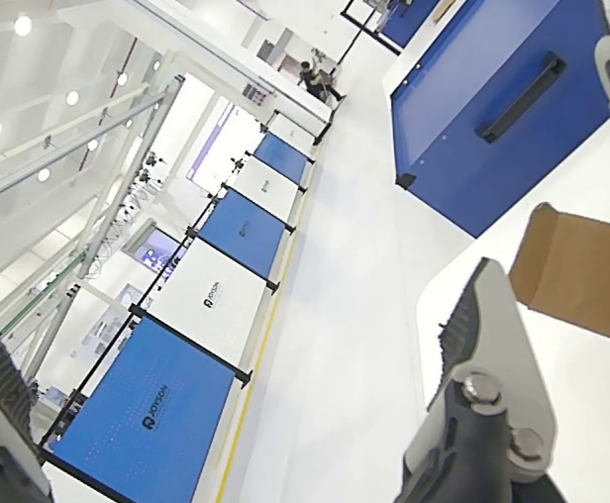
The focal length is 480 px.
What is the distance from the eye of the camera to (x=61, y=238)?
6.70 metres

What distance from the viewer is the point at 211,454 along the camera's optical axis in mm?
3321

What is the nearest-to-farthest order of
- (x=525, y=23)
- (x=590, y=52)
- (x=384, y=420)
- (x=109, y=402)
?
1. (x=590, y=52)
2. (x=525, y=23)
3. (x=384, y=420)
4. (x=109, y=402)

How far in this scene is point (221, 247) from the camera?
4.97 metres

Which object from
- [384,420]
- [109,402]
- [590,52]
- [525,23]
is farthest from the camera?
[109,402]

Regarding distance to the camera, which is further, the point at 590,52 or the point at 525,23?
the point at 525,23

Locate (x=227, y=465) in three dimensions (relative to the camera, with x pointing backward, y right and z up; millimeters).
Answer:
(-3285, -539, -1507)

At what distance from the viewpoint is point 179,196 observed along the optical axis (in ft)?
22.55

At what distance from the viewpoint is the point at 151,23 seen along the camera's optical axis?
606.7 cm

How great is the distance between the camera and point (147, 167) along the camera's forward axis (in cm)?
698.7

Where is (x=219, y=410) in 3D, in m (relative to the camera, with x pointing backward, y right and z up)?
(-3.610, -0.654, -1.227)

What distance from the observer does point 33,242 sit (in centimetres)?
653.0

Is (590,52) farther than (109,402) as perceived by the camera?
No

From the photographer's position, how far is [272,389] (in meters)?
3.46

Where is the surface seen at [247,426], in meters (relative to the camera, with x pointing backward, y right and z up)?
(-3.436, -0.418, -1.274)

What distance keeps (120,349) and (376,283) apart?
1914 millimetres

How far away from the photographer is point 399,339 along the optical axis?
7.811ft

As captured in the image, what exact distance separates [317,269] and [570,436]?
3.92 meters

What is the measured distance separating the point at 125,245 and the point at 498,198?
20.766ft

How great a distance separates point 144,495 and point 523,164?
2948mm

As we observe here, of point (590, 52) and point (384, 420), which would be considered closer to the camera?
point (590, 52)

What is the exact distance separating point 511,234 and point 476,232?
13.7 cm

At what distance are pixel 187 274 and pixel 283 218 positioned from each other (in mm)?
1962
